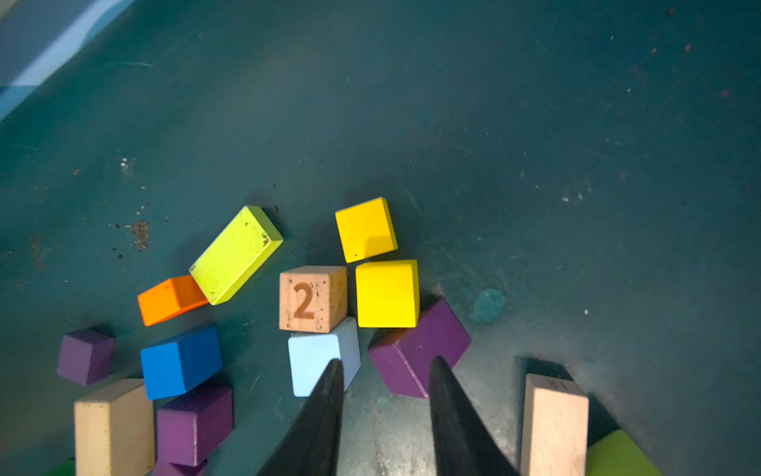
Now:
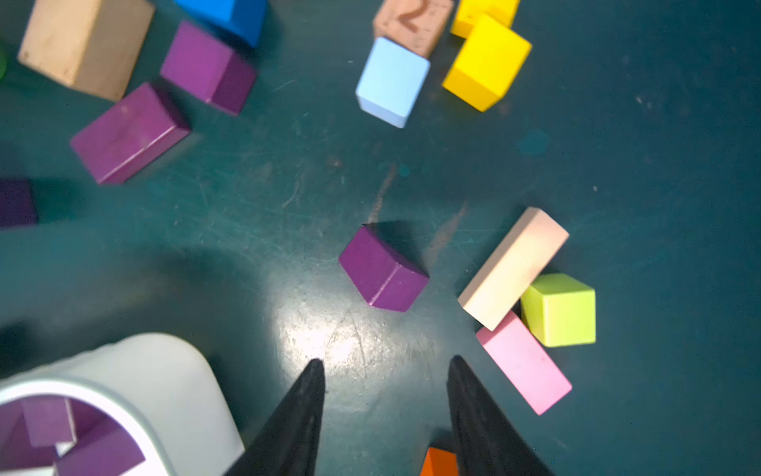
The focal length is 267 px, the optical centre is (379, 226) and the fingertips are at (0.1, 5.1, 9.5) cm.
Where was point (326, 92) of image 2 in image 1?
[287, 368]
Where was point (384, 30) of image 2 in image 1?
[289, 330]
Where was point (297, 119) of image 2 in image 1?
[276, 407]
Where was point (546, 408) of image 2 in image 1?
out of view
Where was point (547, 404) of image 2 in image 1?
out of view
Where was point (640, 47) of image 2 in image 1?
[527, 155]
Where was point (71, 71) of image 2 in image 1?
out of view
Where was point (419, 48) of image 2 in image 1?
[323, 328]
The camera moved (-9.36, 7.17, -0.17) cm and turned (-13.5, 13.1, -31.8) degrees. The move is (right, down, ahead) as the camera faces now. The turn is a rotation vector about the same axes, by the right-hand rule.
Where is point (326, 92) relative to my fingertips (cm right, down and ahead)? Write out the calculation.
In image 1: (287, 368)
Lens distortion: small
Corrected for the turn = (287, 368) rotated by (13.5, -13.1, 31.8) degrees = (173, 223)
Shift in x = 173 - 326 = -153 px
Pixels from centre = 173 - 379 = -206 px
Depth = (focal length × move right - pixels from centre × move ahead) / shift = (267 × (-9.36) - (-206) × (-0.17)) / (-153) = (-2499.12 - 35.02) / (-153) = -2534.14 / (-153) = 16.6 cm
Right of the camera ≈ -3.3 cm
Down from the camera ≈ -7.8 cm
Offset = (right, down, depth) - fingertips = (-3.3, -7.8, 16.6) - (0.1, 5.1, 9.5) = (-3.4, -12.9, 7.1) cm
Between the fingers? no
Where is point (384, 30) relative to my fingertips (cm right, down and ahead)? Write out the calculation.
In image 1: (289, 330)
Lens distortion: small
Corrected for the turn = (289, 330) rotated by (13.5, -13.1, 31.8) degrees = (193, 189)
Shift in x = 193 - 384 = -191 px
Pixels from centre = 193 - 379 = -186 px
Depth = (focal length × move right - pixels from centre × move ahead) / shift = (267 × (-9.36) - (-186) × (-0.17)) / (-191) = (-2499.12 - 31.62) / (-191) = -2530.74 / (-191) = 13.2 cm
Right of the camera ≈ 0.2 cm
Down from the camera ≈ -9.0 cm
Offset = (right, down, depth) - fingertips = (0.2, -9.0, 13.2) - (0.1, 5.1, 9.5) = (0.1, -14.1, 3.7) cm
Between the fingers? no
